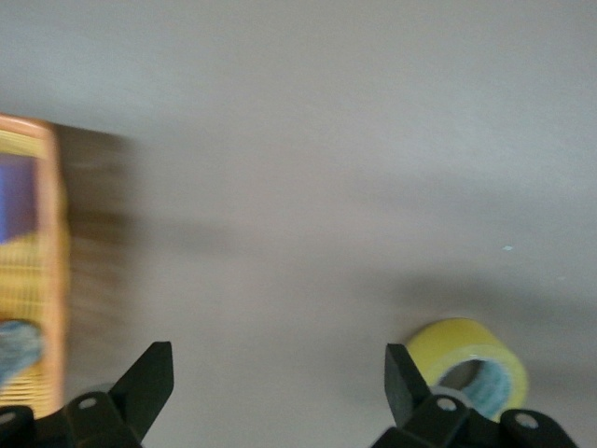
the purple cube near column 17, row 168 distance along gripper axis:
118mm
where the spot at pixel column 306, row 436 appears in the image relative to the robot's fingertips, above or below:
below
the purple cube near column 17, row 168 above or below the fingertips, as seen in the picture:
above
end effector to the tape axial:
170mm
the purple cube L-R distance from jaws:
207mm to the left
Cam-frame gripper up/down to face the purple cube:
up
